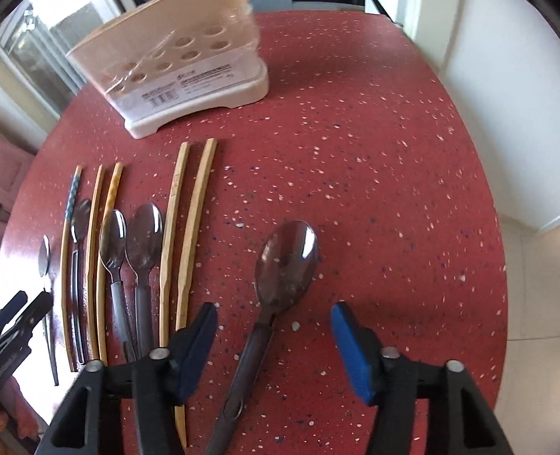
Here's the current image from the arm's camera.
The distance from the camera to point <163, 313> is 12.4 cm.
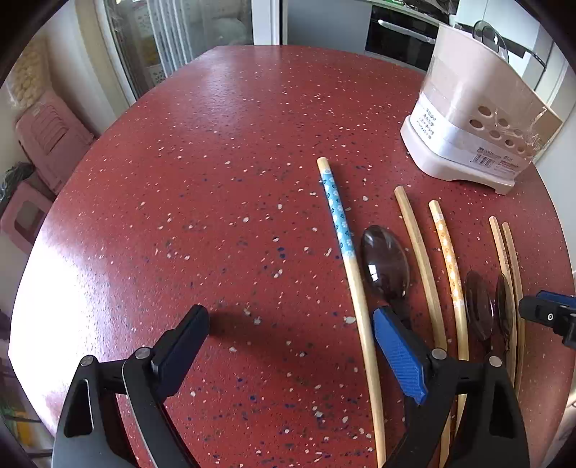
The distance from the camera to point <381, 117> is 20.0 cm.
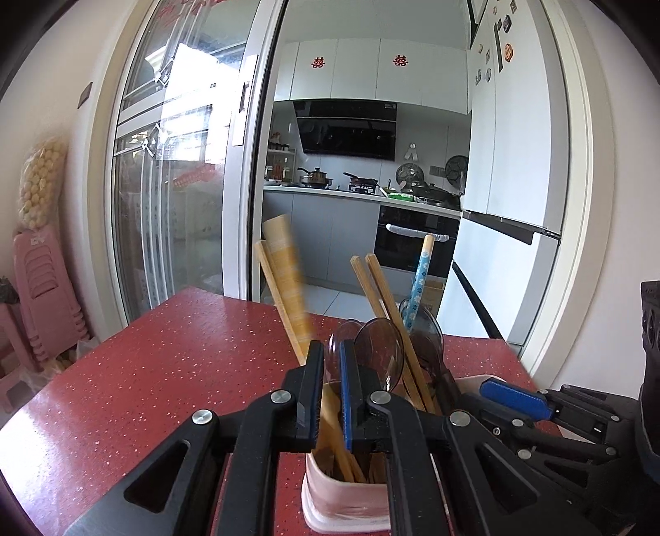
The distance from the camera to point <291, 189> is 186.7 cm.
